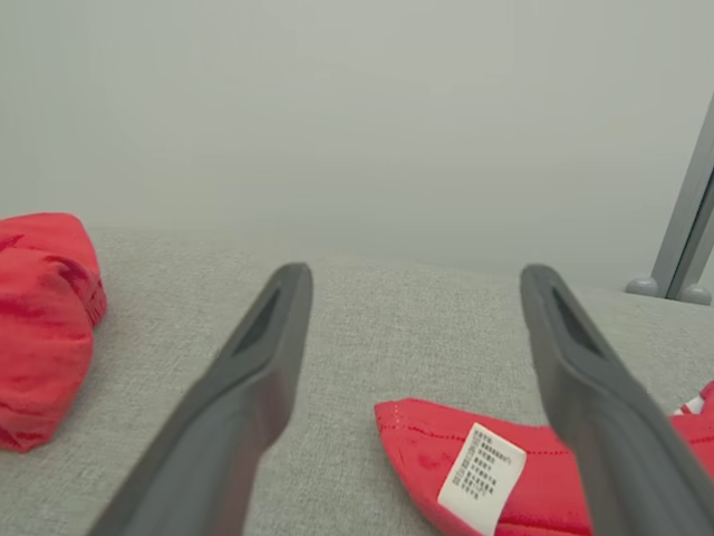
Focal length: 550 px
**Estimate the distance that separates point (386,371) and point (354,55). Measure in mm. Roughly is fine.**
Just about 446 millimetres.

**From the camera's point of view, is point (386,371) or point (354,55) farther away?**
The farther one is point (354,55).

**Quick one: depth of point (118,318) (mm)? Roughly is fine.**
342 millimetres.

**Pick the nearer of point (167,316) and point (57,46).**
Point (167,316) is closest.

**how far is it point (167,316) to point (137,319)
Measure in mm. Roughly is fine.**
They're about 17 millimetres apart.

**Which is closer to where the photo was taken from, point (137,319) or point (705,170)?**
Going with point (137,319).

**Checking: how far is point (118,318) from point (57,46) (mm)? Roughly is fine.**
roughly 529 millimetres

